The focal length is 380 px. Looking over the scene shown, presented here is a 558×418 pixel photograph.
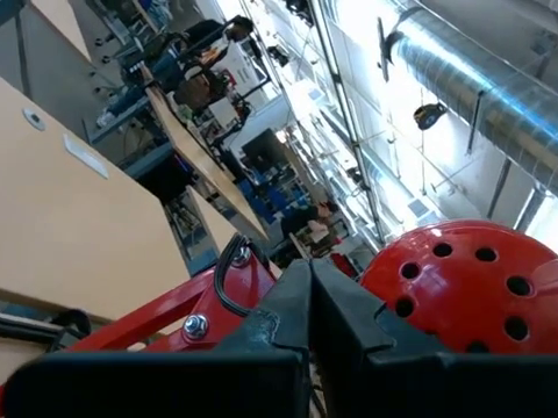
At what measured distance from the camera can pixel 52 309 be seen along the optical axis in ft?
2.392

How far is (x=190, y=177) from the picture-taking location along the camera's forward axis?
10.834ft

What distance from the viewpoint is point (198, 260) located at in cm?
246.0

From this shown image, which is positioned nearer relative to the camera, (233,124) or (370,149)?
(233,124)

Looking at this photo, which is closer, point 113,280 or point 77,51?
point 113,280

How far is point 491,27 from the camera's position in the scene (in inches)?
102.11

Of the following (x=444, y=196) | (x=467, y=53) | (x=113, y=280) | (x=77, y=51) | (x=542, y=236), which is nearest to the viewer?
(x=113, y=280)

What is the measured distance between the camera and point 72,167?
1141 mm

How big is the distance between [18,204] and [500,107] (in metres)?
2.640

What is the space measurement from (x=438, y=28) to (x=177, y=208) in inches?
104.81

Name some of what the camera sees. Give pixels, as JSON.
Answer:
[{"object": "shade", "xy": [486, 279]}]

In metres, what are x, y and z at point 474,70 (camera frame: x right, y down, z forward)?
(1.343, -0.951, 2.571)

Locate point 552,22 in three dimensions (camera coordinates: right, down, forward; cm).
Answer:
(141.8, -96.6, 193.9)

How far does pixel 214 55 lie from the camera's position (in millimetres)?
3869

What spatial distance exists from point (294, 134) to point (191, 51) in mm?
2311

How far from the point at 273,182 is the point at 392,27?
2437 mm

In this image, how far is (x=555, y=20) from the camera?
193.3cm

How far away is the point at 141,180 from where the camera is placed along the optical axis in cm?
312.2
